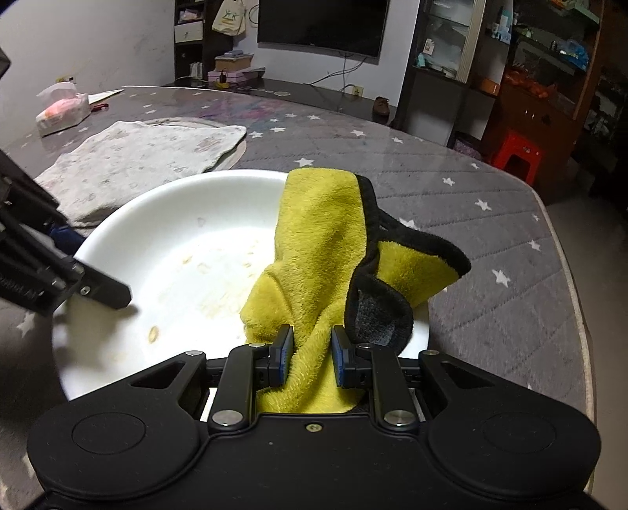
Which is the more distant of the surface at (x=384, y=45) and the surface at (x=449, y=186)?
surface at (x=384, y=45)
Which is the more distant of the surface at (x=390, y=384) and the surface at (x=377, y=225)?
surface at (x=377, y=225)
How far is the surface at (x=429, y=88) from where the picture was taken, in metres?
1.70
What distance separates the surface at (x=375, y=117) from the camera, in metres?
1.71
